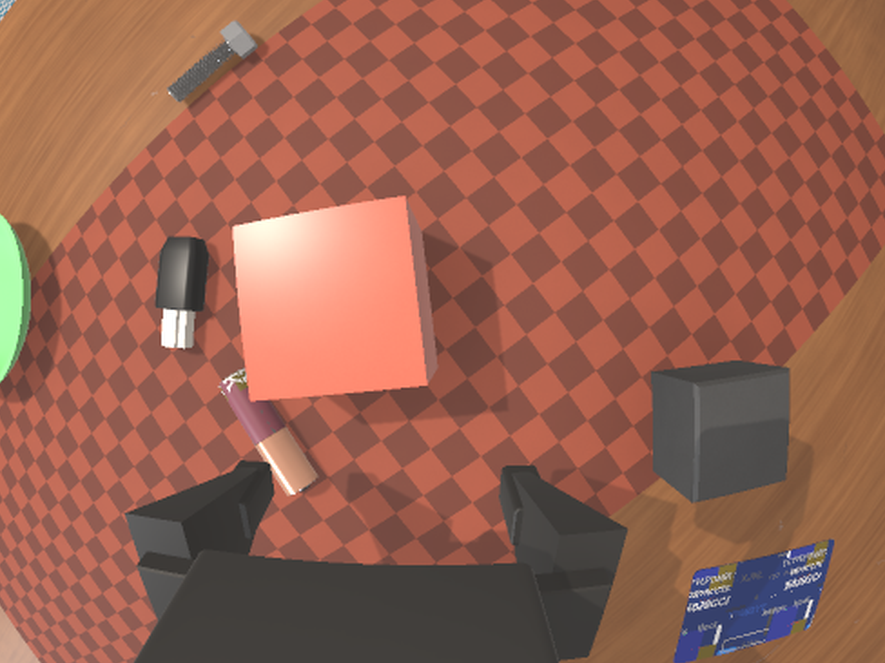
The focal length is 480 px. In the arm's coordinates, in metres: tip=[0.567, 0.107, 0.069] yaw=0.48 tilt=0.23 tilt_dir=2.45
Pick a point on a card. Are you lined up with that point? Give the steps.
Card: pixel (753, 602)
Where the gripper would land: (403, 446)
Error right in the image ≈ 0.164 m
Error up in the image ≈ -0.083 m
Image right, in the arm's axes = (cos(yaw), sin(yaw)) = (cos(0.48), sin(0.48)) = (0.887, 0.462)
Image up, in the arm's axes = (-sin(yaw), cos(yaw)) = (-0.462, 0.887)
Move = error right · image right + error up · image up = 0.164 · (0.887, 0.462) + (-0.083) · (-0.462, 0.887) = (0.184, 0.002) m
New position = tip + move = (0.567, 0.107) + (0.184, 0.002) = (0.751, 0.109) m
Length of the move = √(0.184² + 0.002²) = 0.184 m
Lined up (within 0.02 m)? 0.184 ≥ 0.02, so no
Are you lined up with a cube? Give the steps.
Cube: pixel (334, 301)
Where the gripper would land: (403, 446)
Error right in the image ≈ -0.013 m
Error up in the image ≈ 0.052 m
Image right, in the arm's axes = (cos(yaw), sin(yaw)) = (cos(0.48), sin(0.48)) = (0.887, 0.462)
Image up, in the arm's axes = (-sin(yaw), cos(yaw)) = (-0.462, 0.887)
Move = error right · image right + error up · image up = -0.013 · (0.887, 0.462) + 0.052 · (-0.462, 0.887) = (-0.036, 0.040) m
New position = tip + move = (0.567, 0.107) + (-0.036, 0.040) = (0.531, 0.147) m
Length of the move = √((-0.036)² + 0.040²) = 0.054 m
Lined up (within 0.02 m)? 0.054 ≥ 0.02, so no
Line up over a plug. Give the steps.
Plug: pixel (182, 288)
Where the gripper would land: (403, 446)
Error right in the image ≈ -0.084 m
Error up in the image ≈ 0.059 m
Image right, in the arm's axes = (cos(yaw), sin(yaw)) = (cos(0.48), sin(0.48)) = (0.887, 0.462)
Image up, in the arm's axes = (-sin(yaw), cos(yaw)) = (-0.462, 0.887)
Move = error right · image right + error up · image up = -0.084 · (0.887, 0.462) + 0.059 · (-0.462, 0.887) = (-0.102, 0.014) m
New position = tip + move = (0.567, 0.107) + (-0.102, 0.014) = (0.465, 0.121) m
Length of the move = √((-0.102)² + 0.014²) = 0.103 m
Already lined up (within 0.02 m)? 0.103 ≥ 0.02, so no
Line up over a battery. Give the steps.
Battery: pixel (269, 435)
Where the gripper would land: (403, 446)
Error right in the image ≈ -0.048 m
Error up in the image ≈ 0.005 m
Image right, in the arm's axes = (cos(yaw), sin(yaw)) = (cos(0.48), sin(0.48)) = (0.887, 0.462)
Image up, in the arm's axes = (-sin(yaw), cos(yaw)) = (-0.462, 0.887)
Move = error right · image right + error up · image up = -0.048 · (0.887, 0.462) + 0.005 · (-0.462, 0.887) = (-0.045, -0.018) m
New position = tip + move = (0.567, 0.107) + (-0.045, -0.018) = (0.522, 0.089) m
Length of the move = √((-0.045)² + (-0.018)²) = 0.048 m
Already lined up (within 0.02 m)? 0.048 ≥ 0.02, so no
